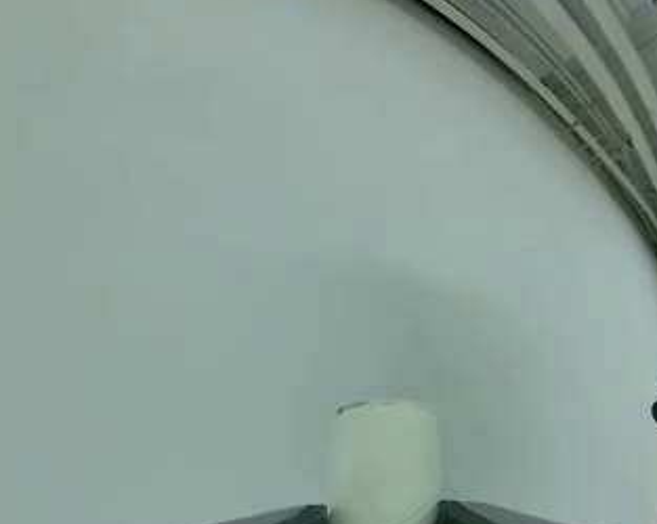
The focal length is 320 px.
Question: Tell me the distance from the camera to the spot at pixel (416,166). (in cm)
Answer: 55.0

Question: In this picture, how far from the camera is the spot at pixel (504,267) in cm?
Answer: 55.0

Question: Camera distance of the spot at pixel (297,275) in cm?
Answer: 34.7

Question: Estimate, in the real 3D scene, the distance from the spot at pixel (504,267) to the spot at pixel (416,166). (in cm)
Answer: 24.9

